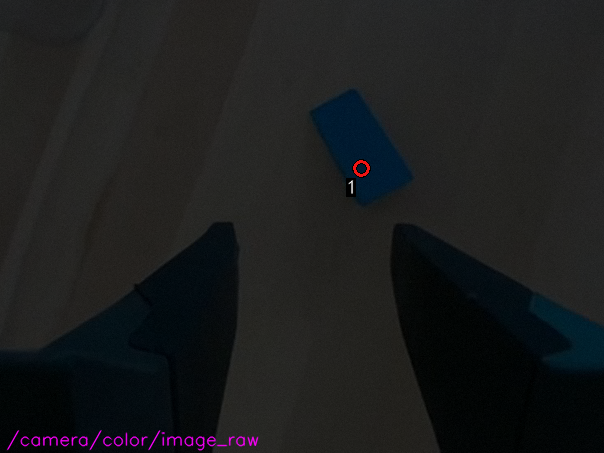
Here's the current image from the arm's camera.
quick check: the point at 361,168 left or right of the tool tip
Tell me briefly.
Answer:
From what I can see, right.
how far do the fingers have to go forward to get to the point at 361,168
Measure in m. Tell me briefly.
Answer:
0.176 m forward.
